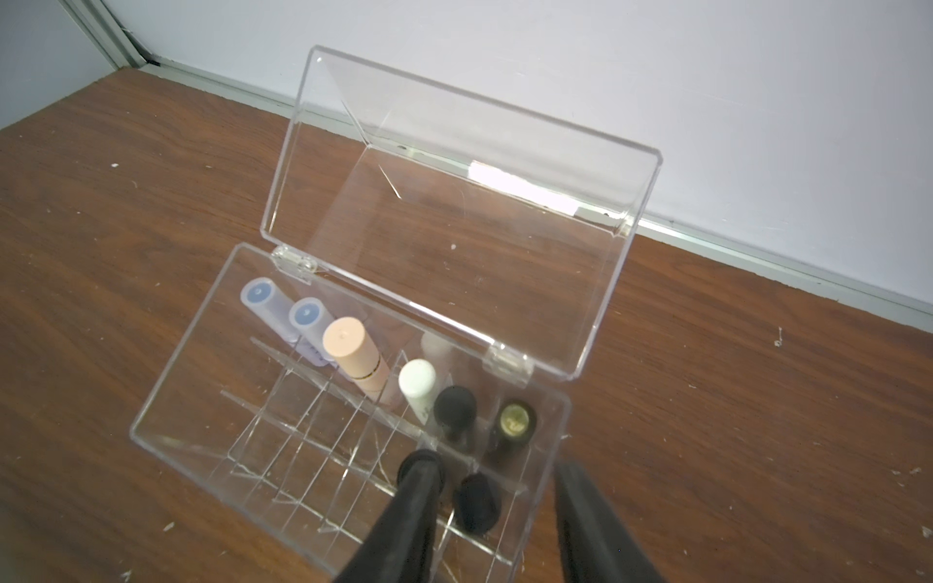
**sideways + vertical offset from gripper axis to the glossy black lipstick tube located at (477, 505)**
left: 2 millimetres, then down: 52 millimetres

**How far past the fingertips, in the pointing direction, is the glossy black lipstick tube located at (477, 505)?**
24 millimetres

